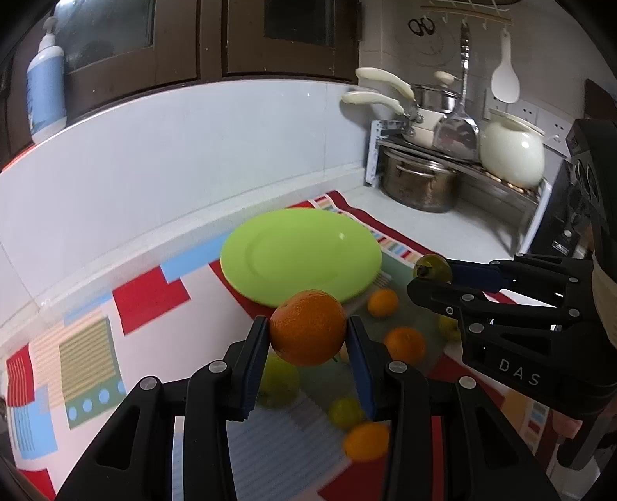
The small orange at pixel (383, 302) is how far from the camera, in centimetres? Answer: 24.3 centimetres
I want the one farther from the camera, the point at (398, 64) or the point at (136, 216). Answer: the point at (398, 64)
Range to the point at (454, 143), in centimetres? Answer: 36.8 centimetres
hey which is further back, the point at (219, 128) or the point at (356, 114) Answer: the point at (356, 114)
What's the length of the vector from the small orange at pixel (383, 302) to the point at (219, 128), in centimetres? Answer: 31.5 centimetres
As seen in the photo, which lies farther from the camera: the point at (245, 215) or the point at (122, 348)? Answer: the point at (245, 215)
